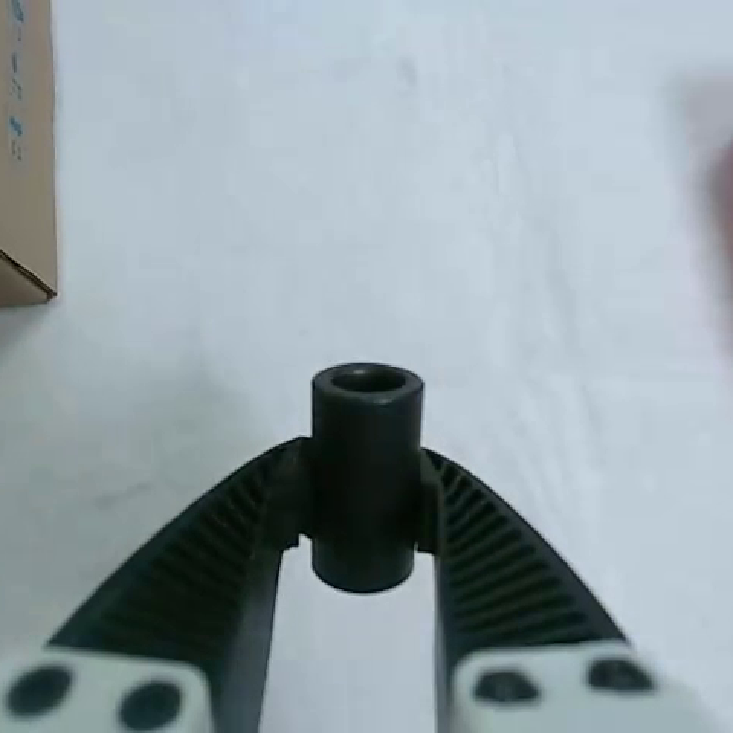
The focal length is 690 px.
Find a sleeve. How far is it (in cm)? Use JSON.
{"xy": [364, 413], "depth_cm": 12.0}
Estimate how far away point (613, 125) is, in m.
0.230
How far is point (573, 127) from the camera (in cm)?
23.1
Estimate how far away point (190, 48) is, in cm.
24.3
